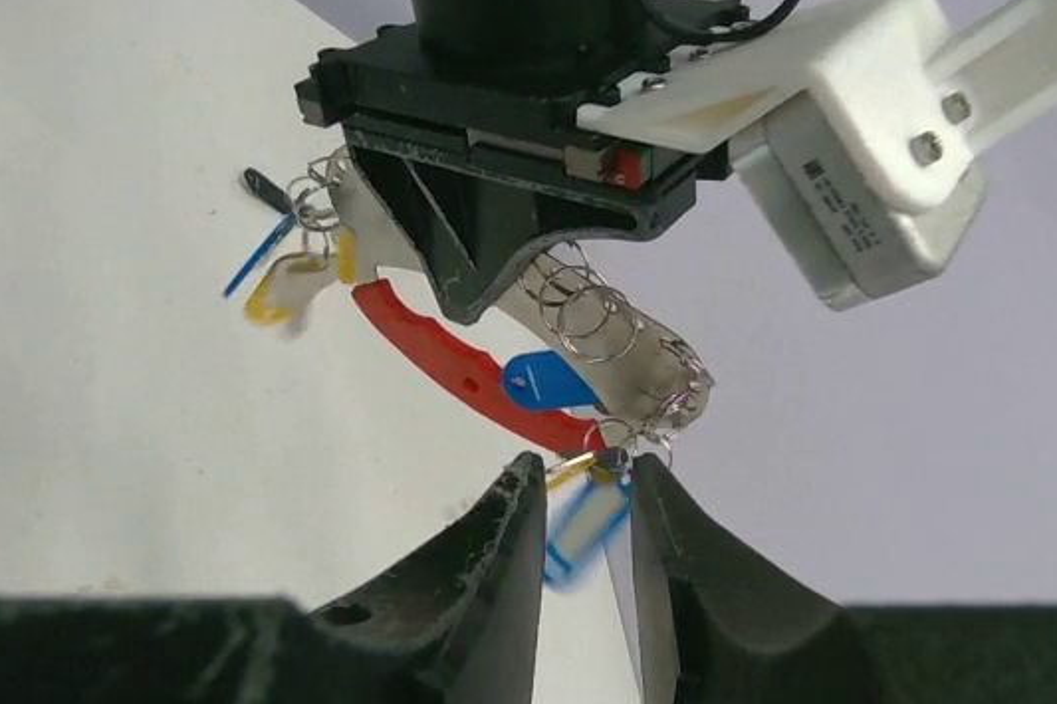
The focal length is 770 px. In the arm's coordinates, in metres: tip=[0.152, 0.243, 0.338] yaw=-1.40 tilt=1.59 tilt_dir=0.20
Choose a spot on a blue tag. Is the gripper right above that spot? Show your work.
Blue tag: at (538, 379)
Going straight down, the gripper lands: left of the image
Error right in the image ≈ 0.053 m
Error up in the image ≈ 0.091 m
Image right, in the arm's axes = (cos(yaw), sin(yaw)) = (cos(-1.40), sin(-1.40)) = (0.170, -0.985)
Image up, in the arm's axes = (-sin(yaw), cos(yaw)) = (0.985, 0.170)
Move = error right * image right + error up * image up = 0.053 * (0.170, -0.985) + 0.091 * (0.985, 0.170) = (0.099, -0.037) m
Target = tip + move = (0.152, 0.243) + (0.099, -0.037) = (0.251, 0.206) m
Length of the move = sqrt(0.099^2 + (-0.037)^2) = 0.106 m
Lined up (within 0.02 m)? 0.106 >= 0.02, so no
